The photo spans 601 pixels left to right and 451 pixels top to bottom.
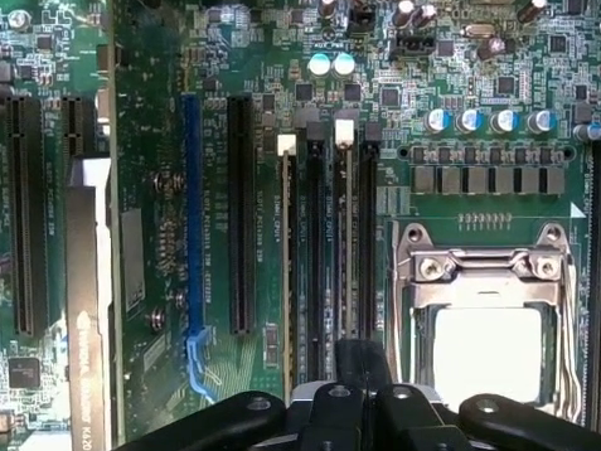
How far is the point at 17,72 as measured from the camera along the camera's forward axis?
0.19 meters

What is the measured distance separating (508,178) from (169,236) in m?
0.13

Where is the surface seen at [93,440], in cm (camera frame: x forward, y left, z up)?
(13.1, 5.3, -5.5)

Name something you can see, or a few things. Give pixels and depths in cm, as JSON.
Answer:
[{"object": "CPU socket", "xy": [486, 324], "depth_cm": 19.2}]

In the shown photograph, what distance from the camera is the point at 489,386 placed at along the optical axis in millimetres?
194

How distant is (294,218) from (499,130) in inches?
3.40

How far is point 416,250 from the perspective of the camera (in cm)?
19.4

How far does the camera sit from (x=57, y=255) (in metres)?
0.20

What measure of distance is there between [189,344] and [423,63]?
139mm

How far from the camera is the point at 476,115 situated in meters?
0.18

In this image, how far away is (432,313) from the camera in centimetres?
19.2

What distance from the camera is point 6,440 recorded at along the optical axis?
0.20 metres

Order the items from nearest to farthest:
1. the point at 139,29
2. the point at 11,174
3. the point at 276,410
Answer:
the point at 276,410, the point at 139,29, the point at 11,174

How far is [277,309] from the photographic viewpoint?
199 mm

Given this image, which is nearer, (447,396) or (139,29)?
(139,29)

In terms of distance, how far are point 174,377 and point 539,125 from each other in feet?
0.53

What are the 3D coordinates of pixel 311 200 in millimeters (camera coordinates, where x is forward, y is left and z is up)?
(190, -4, 10)

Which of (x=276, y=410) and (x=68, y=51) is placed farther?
(x=68, y=51)
